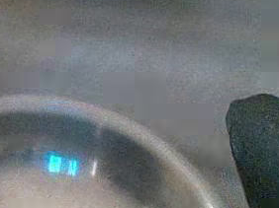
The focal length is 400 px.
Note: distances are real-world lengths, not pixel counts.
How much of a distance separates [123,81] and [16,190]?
9.5 centimetres

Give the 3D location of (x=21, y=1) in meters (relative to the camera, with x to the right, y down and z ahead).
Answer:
(-0.087, -0.076, 0.281)

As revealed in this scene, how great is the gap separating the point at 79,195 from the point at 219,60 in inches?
5.22

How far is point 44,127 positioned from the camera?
168mm

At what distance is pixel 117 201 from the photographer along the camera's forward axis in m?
0.162

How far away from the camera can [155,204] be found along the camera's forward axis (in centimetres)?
16.1

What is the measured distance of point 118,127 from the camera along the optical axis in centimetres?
16.5

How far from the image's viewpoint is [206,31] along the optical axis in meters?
0.274

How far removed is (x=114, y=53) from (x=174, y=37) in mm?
44

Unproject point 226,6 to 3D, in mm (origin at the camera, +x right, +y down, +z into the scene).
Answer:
(61, -71, 299)

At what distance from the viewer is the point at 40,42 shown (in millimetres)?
249

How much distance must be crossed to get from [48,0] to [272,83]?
0.161m

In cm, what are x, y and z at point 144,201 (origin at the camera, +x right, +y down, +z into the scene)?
(0.1, 3.9, 16.2)

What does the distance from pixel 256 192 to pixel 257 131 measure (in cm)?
1.3

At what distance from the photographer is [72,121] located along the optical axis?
167 mm

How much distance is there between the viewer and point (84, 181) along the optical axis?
0.166 meters

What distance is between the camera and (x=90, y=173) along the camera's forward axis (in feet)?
0.548

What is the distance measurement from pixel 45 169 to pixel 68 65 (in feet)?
0.278
